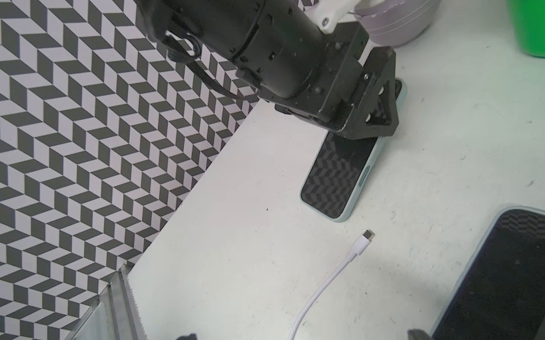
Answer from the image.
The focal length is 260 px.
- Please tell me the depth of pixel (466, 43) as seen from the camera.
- 29.8 cm
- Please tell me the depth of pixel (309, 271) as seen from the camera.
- 25.4 cm
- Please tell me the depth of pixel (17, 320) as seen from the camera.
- 41.9 cm
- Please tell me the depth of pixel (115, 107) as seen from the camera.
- 44.2 cm
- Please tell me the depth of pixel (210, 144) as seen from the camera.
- 55.0 cm
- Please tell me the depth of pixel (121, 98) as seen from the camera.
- 44.5 cm
